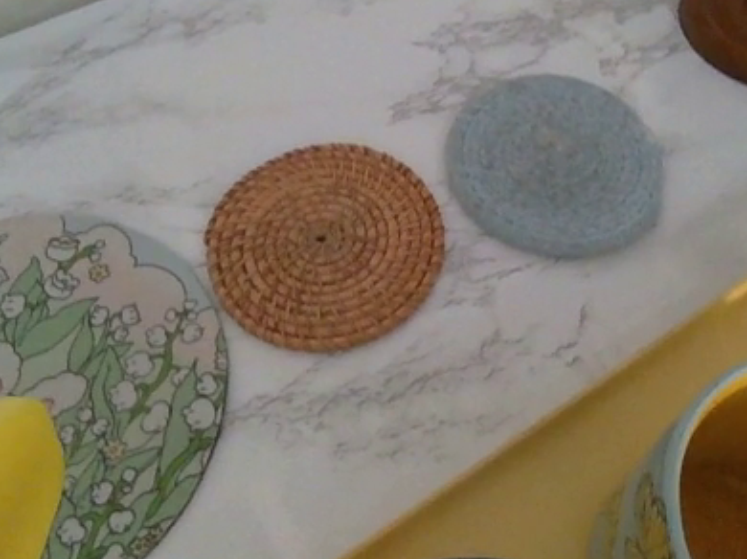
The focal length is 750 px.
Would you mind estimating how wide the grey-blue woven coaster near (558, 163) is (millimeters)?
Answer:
106
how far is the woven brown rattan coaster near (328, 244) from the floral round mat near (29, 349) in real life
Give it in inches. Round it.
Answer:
5
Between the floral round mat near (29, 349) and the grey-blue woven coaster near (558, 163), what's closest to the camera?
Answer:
floral round mat
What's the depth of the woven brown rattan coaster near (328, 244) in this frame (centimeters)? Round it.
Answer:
34
